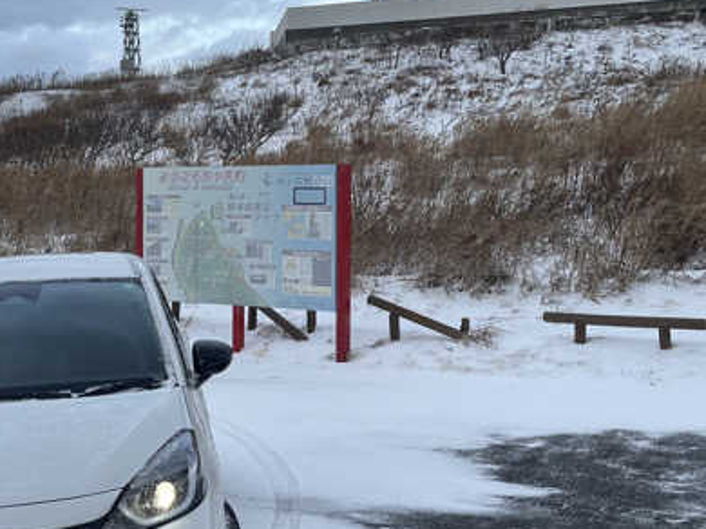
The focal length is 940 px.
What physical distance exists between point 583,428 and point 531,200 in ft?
20.4

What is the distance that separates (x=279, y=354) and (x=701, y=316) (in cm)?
456

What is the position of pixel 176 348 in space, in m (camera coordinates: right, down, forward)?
(-0.84, 0.40, 4.43)

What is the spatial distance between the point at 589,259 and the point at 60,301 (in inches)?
325

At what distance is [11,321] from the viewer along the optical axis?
14.6ft

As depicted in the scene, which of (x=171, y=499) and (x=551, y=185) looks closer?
(x=171, y=499)

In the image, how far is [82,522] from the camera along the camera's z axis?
3011 millimetres

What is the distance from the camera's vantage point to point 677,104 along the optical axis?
16240 mm

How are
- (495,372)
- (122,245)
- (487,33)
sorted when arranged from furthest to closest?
1. (487,33)
2. (122,245)
3. (495,372)

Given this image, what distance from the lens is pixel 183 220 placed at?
10.7 m

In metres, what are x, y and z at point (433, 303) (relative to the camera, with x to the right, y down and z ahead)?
(0.98, 0.47, 11.76)

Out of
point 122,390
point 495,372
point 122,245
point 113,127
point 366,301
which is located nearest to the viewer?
point 122,390

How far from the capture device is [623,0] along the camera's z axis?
1346 inches

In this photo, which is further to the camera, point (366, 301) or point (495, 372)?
point (366, 301)

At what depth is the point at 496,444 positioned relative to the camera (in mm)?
7094

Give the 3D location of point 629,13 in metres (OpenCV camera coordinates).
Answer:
(9.62, -8.81, 33.44)

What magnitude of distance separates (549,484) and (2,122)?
101 feet

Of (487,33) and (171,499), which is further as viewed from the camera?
(487,33)

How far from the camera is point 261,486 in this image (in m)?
5.98

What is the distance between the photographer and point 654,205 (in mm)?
12476

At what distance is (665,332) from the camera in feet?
31.1

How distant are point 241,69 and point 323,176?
2599cm

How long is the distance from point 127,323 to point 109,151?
22.3 metres
